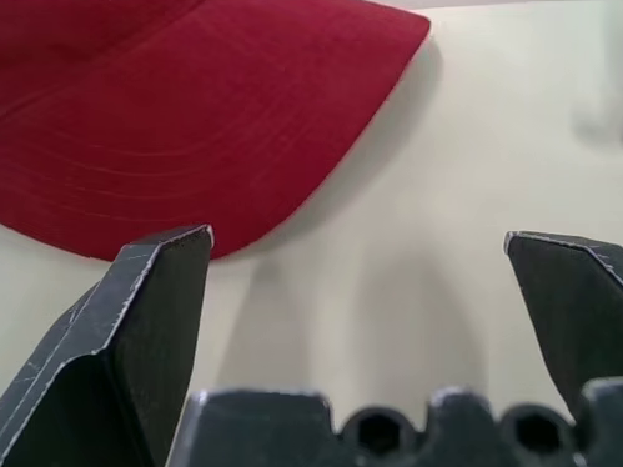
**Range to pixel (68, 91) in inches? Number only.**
6.0

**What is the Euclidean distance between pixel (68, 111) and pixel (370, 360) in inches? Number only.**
4.6

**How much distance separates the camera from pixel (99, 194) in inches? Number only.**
5.7

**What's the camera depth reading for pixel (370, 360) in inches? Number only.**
4.6

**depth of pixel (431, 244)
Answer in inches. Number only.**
5.3

